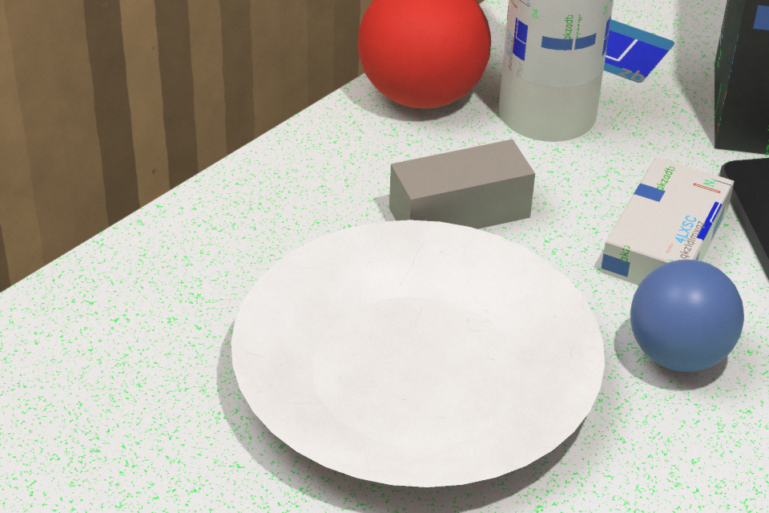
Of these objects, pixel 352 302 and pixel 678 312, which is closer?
pixel 678 312

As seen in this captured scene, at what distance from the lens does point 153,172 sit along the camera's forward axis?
1479mm

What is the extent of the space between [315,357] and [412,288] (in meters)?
0.07

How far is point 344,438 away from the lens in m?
0.78

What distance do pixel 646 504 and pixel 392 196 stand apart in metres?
0.24

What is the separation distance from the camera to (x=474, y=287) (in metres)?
0.85

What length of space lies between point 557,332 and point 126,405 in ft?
0.72

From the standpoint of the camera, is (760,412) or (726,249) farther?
(726,249)

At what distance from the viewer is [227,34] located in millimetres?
1464

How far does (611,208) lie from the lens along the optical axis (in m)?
0.92

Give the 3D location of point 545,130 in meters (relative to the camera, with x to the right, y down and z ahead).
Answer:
(0.096, -0.075, 0.959)

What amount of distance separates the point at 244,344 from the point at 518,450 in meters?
0.15

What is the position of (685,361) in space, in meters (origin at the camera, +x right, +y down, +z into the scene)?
(0.149, 0.052, 0.798)

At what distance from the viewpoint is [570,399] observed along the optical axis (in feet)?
2.57

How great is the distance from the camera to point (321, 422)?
78.2 centimetres

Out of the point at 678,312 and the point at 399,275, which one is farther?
the point at 399,275

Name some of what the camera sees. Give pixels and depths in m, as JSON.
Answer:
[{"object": "ball", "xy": [686, 315], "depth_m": 0.787}, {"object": "plate", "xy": [417, 353], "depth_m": 0.824}]

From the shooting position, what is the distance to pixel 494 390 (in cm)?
80.6
